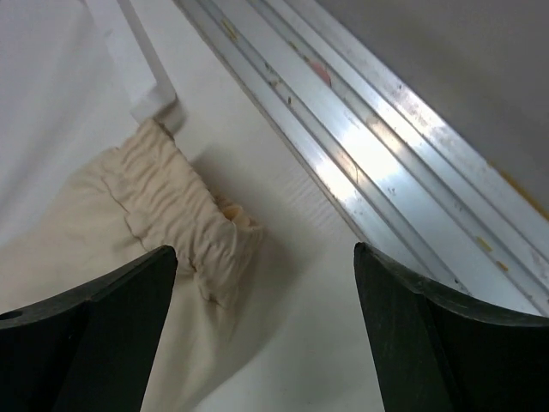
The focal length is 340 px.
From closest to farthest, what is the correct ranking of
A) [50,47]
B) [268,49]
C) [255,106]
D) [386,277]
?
[386,277] → [255,106] → [268,49] → [50,47]

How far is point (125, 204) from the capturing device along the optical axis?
0.638 feet

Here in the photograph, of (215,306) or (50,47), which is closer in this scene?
(215,306)

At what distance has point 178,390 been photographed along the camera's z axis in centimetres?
19.0

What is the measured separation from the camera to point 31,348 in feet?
0.206

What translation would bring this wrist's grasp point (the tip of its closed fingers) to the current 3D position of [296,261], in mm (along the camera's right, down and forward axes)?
(18, 14, 63)

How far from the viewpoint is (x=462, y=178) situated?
7.56 inches

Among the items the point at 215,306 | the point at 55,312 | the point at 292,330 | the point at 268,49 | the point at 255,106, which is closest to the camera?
the point at 55,312

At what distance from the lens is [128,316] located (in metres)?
0.102

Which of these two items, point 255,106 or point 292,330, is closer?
point 292,330

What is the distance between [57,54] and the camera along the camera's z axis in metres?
0.346

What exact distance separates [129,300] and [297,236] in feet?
0.411

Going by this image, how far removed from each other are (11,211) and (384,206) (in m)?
0.382

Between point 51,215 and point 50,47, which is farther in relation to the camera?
point 50,47

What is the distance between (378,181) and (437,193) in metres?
0.034

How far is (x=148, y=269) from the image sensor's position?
0.118 metres

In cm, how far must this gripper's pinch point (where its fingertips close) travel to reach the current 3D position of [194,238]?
4.2

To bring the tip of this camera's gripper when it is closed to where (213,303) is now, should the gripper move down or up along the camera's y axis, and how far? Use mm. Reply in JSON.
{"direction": "down", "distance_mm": 31}

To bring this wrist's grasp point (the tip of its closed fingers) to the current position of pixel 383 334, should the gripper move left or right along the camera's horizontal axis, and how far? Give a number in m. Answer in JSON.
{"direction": "right", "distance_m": 0.040}

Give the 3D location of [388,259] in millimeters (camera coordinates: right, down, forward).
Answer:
(40, 18, 122)

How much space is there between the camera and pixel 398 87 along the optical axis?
0.696 ft

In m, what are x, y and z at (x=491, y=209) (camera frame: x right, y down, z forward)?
(0.119, 0.000, 0.186)

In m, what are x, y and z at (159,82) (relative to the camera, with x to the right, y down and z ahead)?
(-0.088, -0.094, 0.253)

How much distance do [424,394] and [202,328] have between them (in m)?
0.129

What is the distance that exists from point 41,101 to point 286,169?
11.73 inches

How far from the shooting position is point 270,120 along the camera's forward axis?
0.783 ft

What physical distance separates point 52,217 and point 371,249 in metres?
0.208
